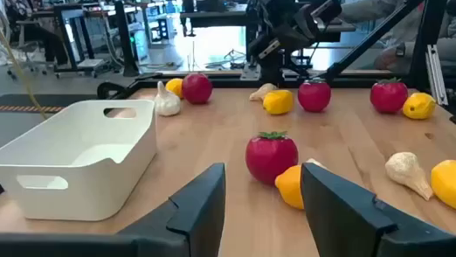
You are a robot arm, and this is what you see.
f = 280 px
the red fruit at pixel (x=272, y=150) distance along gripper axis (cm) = 23
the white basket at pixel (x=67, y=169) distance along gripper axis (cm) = 16
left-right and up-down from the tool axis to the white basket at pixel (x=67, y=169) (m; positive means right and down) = -0.19, 0.08
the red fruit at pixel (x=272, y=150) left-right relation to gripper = right
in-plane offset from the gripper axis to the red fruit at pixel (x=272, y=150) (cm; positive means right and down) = 3, 9
